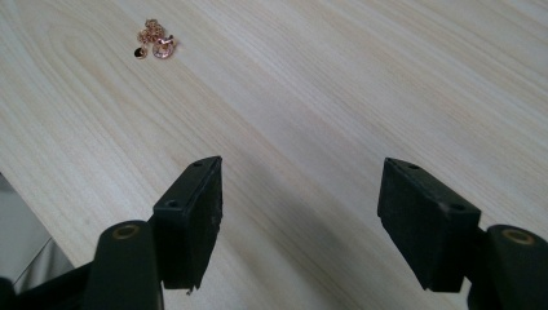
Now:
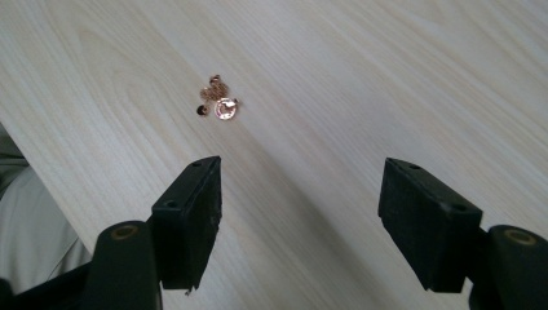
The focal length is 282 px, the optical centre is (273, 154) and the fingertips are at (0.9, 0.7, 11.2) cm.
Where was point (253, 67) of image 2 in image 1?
[189, 8]
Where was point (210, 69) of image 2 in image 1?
[146, 15]
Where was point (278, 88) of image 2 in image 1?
[214, 24]
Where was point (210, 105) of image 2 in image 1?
[147, 46]
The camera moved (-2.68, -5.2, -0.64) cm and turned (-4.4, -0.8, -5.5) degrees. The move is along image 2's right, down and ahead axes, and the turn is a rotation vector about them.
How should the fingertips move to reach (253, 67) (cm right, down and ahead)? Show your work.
In image 1: (189, 8)
Lens distortion: small
Without the rotation = (189, 8) rotated by (4.4, 0.8, 5.5) degrees = (206, -28)
Parallax in y = -28 − 67 = -95 px
Pixels from centre = -28 − 154 = -182 px
Depth = (focal length × move down − pixels from centre × move ahead) ÷ parallax = (282 × (-5.2) − (-182) × (-0.64)) ÷ (-95) = (-1466.4 − 116.48) ÷ (-95) = -1582.88 ÷ (-95) = 16.7 cm
Right of the camera = (x − centre x) × depth ÷ focal length = (253 − 273) × 16.7 ÷ 282 = -1.2 cm
Down from the camera = (y − centre y) × depth ÷ focal length = (67 − 154) × 16.7 ÷ 282 = -5.2 cm
Offset = (right, down, depth) − fingertips = (-1.2, -5.2, 16.7) − (0.9, 0.7, 11.2) = (-2.1, -5.9, 5.5) cm
Would closing now pinch that exact spot? no
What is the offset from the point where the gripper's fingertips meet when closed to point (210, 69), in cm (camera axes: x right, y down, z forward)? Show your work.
In image 1: (146, 15)
Lens distortion: small
Without the rotation = (146, 15) rotated by (4.4, 0.8, 5.5) degrees = (161, -24)
Parallax in y = -24 − 69 = -93 px
Pixels from centre = -24 − 154 = -178 px
Depth = (focal length × move down − pixels from centre × move ahead) ÷ parallax = (282 × (-5.2) − (-178) × (-0.64)) ÷ (-93) = (-1466.4 − 113.92) ÷ (-93) = -1580.32 ÷ (-93) = 17.0 cm
Right of the camera = (x − centre x) × depth ÷ focal length = (210 − 273) × 17.0 ÷ 282 = -3.8 cm
Down from the camera = (y − centre y) × depth ÷ focal length = (69 − 154) × 17.0 ÷ 282 = -5.1 cm
Offset = (right, down, depth) − fingertips = (-3.8, -5.1, 17.0) − (0.9, 0.7, 11.2) = (-4.7, -5.8, 5.8) cm
Would closing now pinch that exact spot? no
